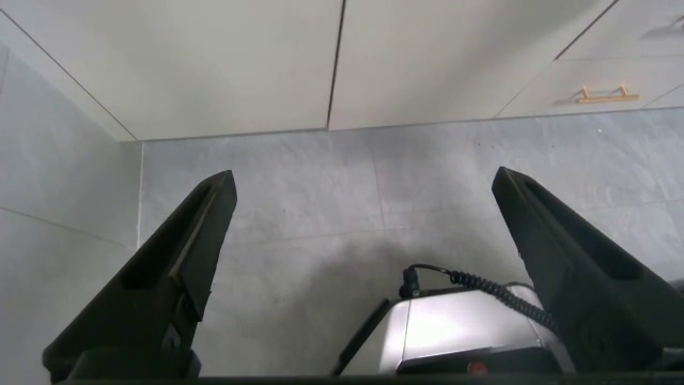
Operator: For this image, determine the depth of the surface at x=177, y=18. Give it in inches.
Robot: ~17.7 inches.
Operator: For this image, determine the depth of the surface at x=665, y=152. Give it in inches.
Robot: ~39.1 inches.
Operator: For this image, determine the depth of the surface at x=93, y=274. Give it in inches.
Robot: ~23.4 inches.
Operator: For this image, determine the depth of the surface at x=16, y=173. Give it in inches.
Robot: ~18.1 inches.
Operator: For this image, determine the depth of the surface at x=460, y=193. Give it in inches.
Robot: ~35.1 inches.
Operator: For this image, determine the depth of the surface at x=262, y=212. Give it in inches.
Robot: ~32.3 inches.
